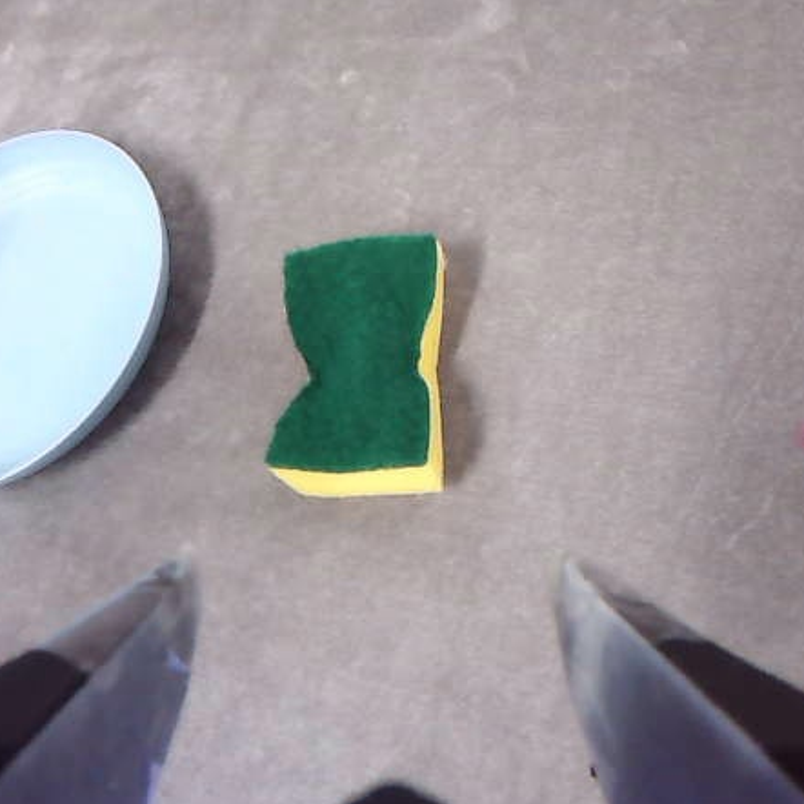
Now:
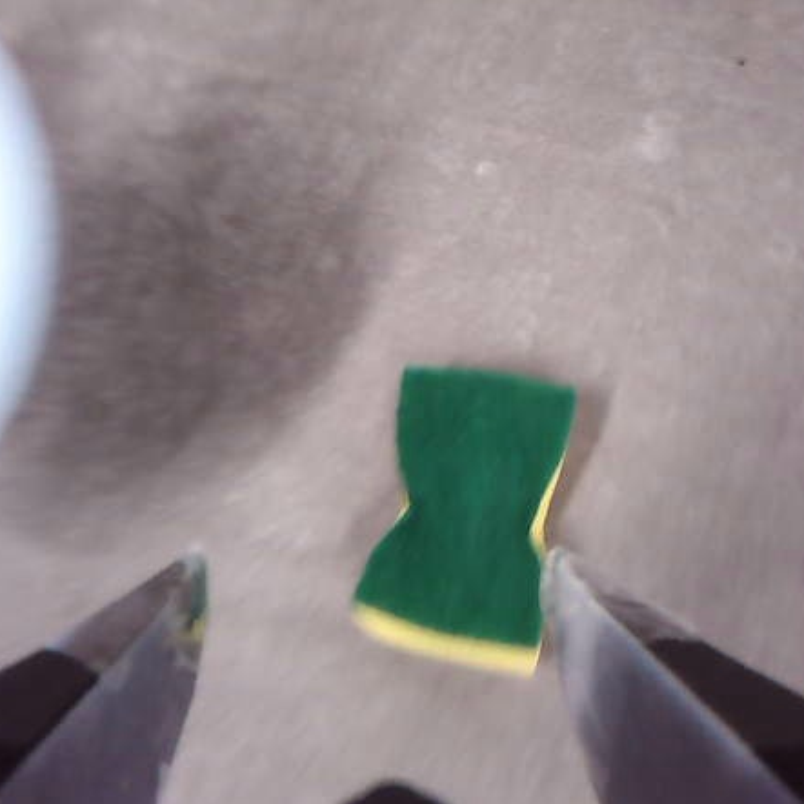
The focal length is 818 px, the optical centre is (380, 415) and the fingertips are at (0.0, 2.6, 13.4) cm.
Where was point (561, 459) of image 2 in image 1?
[434, 298]
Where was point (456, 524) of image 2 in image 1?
[343, 373]
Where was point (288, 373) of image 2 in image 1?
[200, 299]
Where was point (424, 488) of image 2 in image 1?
[315, 353]
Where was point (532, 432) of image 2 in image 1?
[400, 279]
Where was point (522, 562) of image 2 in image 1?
[408, 390]
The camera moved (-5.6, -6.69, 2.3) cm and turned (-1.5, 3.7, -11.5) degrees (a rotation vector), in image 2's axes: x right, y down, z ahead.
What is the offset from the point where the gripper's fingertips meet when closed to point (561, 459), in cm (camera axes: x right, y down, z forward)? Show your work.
Same point in image 1: (434, 298)
Lens distortion: small
With the camera's turn undone = (434, 298) rotated by (1.5, -3.7, 11.5) degrees = (406, 284)
Parallax in y = 284 - 459 = -175 px
Pixels from centre = 284 - 415 = -131 px
Depth = (focal length * move down - pixels from centre * move ahead) / parallax = (818 * (-6.69) - (-131) * 2.3) / (-175) = (-5472.42 - (-301.3)) / (-175) = -5171.12 / (-175) = 29.5 cm
Right of the camera = (x - centre x) * depth / focal length = (561 - 380) * 29.5 / 818 = 6.5 cm
Down from the camera = (y - centre y) * depth / focal length = (459 - 415) * 29.5 / 818 = 1.6 cm
From the fingertips = (right, down, depth) - fingertips = (6.5, 1.6, 29.5) - (0.0, 2.6, 13.4) = (6.5, -1.0, 16.1) cm
Between the fingers? no
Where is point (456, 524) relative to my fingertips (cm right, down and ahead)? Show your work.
Same point in image 1: (343, 373)
Lens distortion: small
With the camera's turn undone = (343, 373) rotated by (1.5, -3.7, 11.5) degrees = (301, 339)
Parallax in y = 339 - 524 = -185 px
Pixels from centre = 339 - 415 = -76 px
Depth = (focal length * move down - pixels from centre * move ahead) / parallax = (818 * (-6.69) - (-76) * 2.3) / (-185) = (-5472.42 - (-174.8)) / (-185) = -5297.62 / (-185) = 28.6 cm
Right of the camera = (x - centre x) * depth / focal length = (456 - 380) * 28.6 / 818 = 2.7 cm
Down from the camera = (y - centre y) * depth / focal length = (524 - 415) * 28.6 / 818 = 3.8 cm
From the fingertips = (right, down, depth) - fingertips = (2.7, 3.8, 28.6) - (0.0, 2.6, 13.4) = (2.7, 1.2, 15.2) cm
Between the fingers? no
